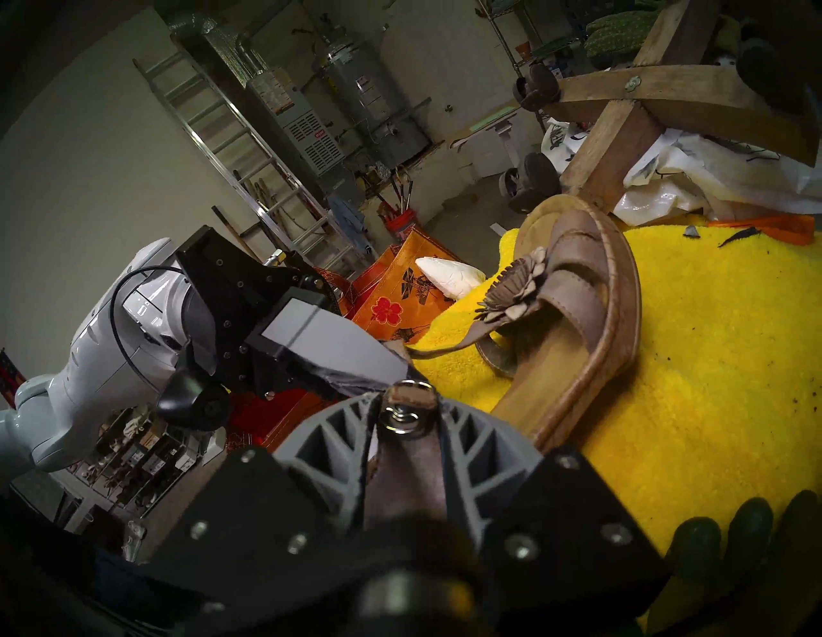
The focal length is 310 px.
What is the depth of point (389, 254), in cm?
56.6
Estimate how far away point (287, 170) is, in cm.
266.4
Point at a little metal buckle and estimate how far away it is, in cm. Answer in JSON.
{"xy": [402, 420], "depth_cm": 10.7}
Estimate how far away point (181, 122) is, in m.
2.19
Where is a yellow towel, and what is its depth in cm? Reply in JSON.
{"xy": [711, 355], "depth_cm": 12.9}
